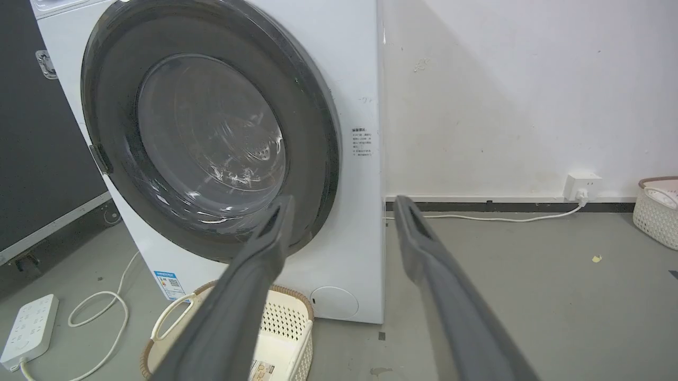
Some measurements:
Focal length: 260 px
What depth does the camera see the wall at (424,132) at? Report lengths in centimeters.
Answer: 92.2 centimeters
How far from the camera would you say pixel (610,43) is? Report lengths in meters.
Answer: 0.709 meters
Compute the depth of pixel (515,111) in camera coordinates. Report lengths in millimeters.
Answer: 842 millimeters
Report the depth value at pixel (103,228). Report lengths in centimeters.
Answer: 121.9 centimeters
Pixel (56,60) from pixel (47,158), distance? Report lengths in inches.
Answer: 28.9 inches
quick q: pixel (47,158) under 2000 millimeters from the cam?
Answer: yes
